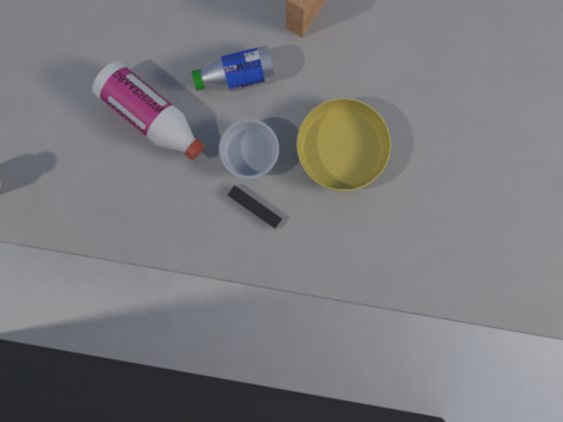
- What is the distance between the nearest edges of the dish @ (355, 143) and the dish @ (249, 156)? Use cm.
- 3 cm
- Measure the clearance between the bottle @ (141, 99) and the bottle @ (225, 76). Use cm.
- 4 cm
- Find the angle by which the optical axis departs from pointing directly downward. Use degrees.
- 5°
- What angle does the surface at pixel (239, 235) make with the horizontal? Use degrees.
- 0°
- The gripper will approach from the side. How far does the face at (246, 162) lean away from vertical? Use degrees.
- 90°
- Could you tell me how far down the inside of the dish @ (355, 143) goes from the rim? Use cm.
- 3 cm
